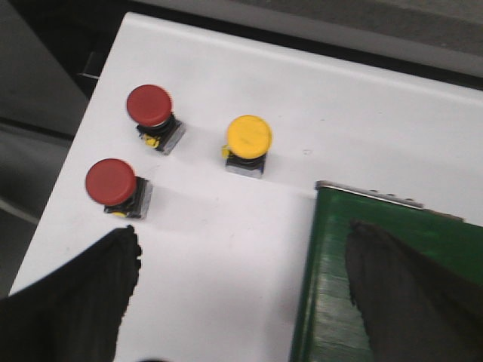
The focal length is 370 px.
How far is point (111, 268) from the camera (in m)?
0.094
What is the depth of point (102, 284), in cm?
8.8
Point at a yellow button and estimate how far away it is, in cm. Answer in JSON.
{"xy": [249, 133], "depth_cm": 30.1}
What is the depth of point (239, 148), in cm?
29.7
